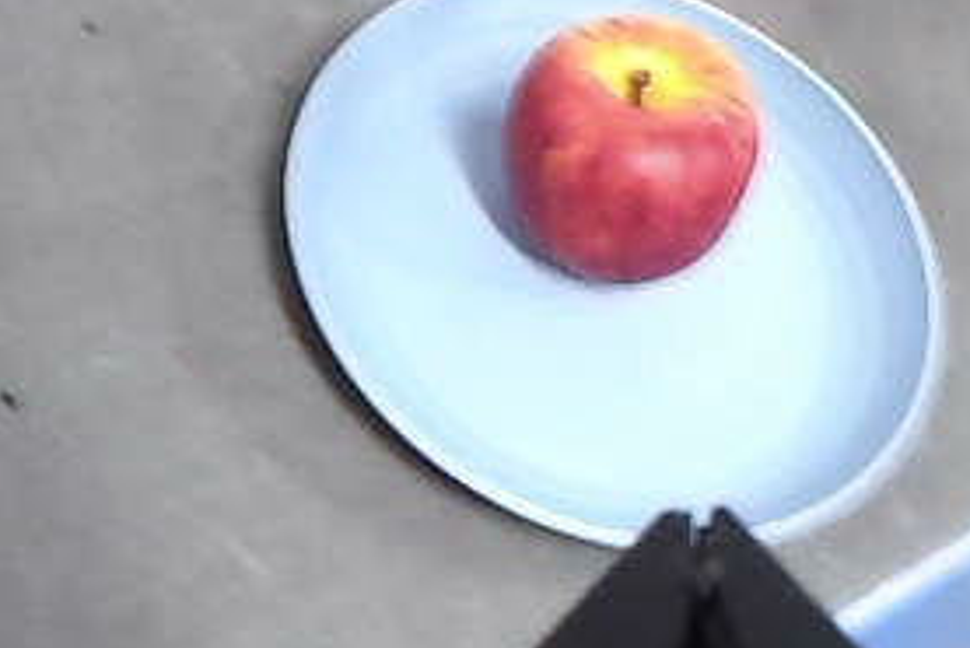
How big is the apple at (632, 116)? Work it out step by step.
Actual span ≈ 7.9 cm
Edges: (632, 15), (632, 281)
Span in pixels = 281 - 15 = 266 px
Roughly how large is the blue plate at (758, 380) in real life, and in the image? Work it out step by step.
Actual span ≈ 19.8 cm
Edges: (305, 106), (922, 414)
Span in pixels = sqrt((922 - 305)^2 + (414 - 106)^2) = 690 px
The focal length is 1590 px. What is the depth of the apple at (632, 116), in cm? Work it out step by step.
Depth = focal length * actual span / span in pixels = 1590 * 7.9 / 266 = 47.2 cm
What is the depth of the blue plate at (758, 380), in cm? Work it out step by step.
Depth = focal length * actual span / span in pixels = 1590 * 19.8 / 690 = 45.6 cm
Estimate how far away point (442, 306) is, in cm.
44.6
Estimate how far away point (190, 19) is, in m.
0.47
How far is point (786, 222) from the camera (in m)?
0.51
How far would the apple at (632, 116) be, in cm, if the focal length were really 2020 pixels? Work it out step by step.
Depth = focal length * actual span / span in pixels = 2020 * 7.9 / 266 = 60.0 cm
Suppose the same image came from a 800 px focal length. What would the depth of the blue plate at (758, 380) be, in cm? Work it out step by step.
Depth = focal length * actual span / span in pixels = 800 * 19.8 / 690 = 23.0 cm
